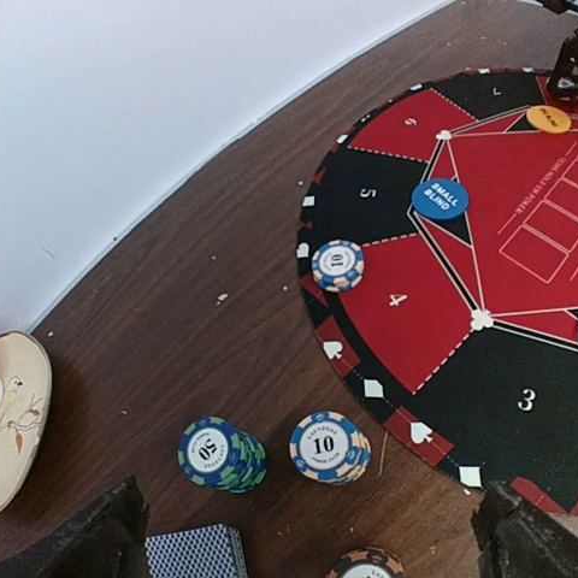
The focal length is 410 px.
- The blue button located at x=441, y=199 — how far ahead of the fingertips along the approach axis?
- 26.4cm
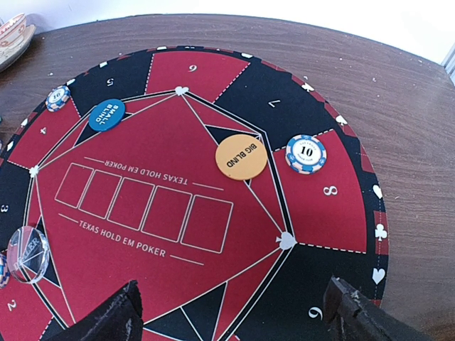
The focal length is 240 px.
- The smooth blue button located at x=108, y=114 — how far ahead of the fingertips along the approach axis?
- 19.7cm
